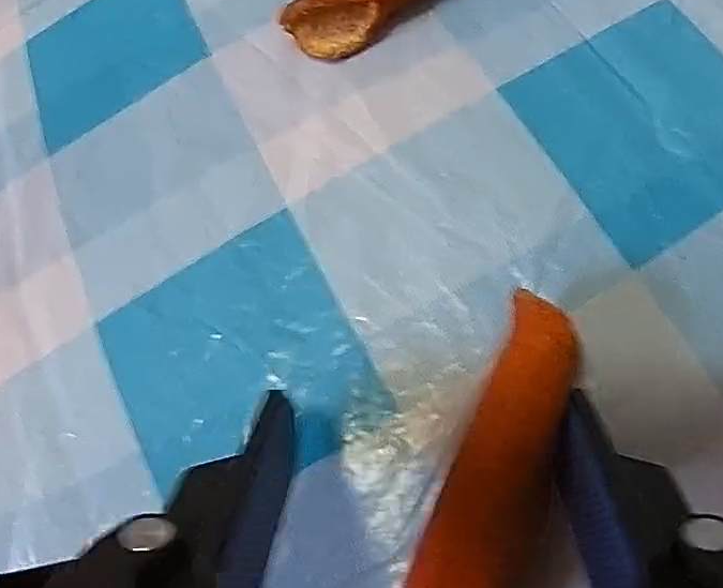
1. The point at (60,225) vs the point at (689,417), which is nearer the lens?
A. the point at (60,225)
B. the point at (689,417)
B
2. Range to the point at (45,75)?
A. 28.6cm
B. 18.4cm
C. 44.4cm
B
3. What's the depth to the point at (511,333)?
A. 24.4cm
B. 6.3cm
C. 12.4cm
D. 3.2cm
C
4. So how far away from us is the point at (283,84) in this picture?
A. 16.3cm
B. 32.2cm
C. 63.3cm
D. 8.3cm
A
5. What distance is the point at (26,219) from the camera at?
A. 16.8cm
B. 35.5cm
A
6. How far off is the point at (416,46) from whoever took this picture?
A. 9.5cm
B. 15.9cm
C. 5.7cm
B
